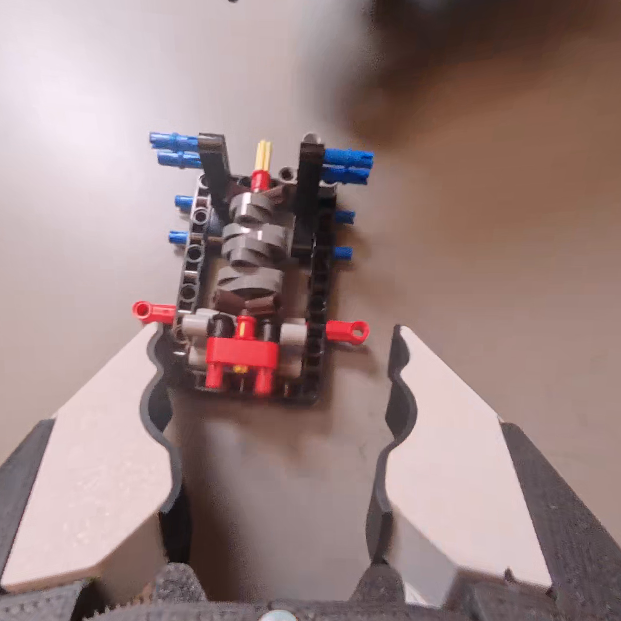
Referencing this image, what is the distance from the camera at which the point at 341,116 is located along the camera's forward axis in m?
0.19

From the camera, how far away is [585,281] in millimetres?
183

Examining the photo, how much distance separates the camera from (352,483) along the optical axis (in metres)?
0.14

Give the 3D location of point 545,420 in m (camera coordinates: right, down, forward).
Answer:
(0.091, 0.045, 0.160)

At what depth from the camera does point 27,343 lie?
14.1 centimetres

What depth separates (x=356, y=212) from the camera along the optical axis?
0.18 metres

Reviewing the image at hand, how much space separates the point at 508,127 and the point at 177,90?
15.1 centimetres

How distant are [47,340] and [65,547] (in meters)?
0.11

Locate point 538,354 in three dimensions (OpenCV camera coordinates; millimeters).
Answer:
(91, 19, 169)

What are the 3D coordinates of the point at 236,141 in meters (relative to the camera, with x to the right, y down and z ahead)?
(-0.034, -0.071, 0.183)

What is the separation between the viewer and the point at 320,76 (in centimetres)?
20.0

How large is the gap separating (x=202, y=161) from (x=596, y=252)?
6.67 inches

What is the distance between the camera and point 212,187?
5.69 inches

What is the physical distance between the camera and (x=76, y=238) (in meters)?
0.16

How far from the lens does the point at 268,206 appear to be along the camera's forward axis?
14.1 cm
